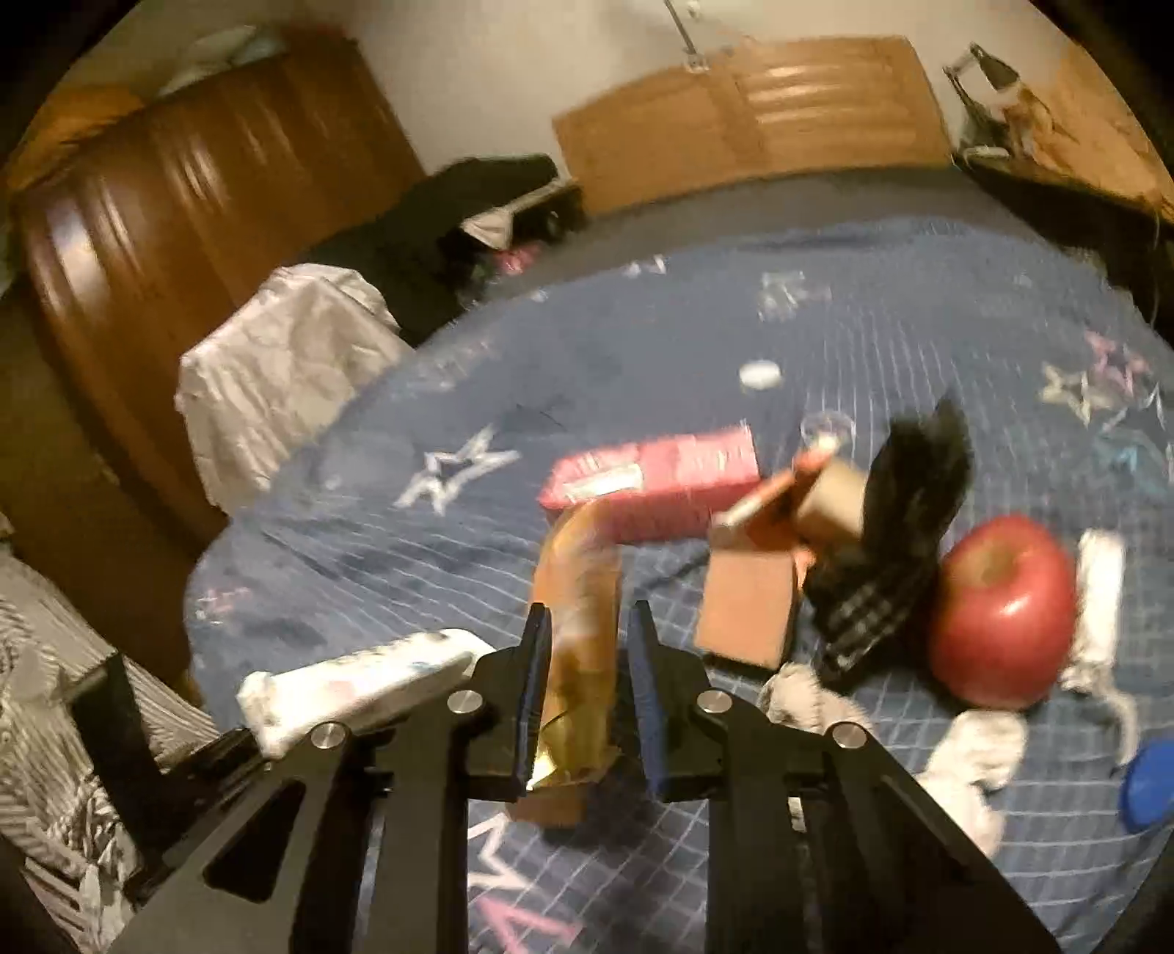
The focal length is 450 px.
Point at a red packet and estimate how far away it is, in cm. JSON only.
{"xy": [662, 488], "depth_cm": 24.2}
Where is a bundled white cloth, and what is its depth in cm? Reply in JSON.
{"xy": [263, 385], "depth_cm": 100.8}
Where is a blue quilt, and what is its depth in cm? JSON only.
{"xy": [401, 525], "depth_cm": 39.3}
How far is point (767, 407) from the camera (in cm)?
32.3
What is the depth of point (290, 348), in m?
1.056
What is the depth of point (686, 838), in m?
0.136
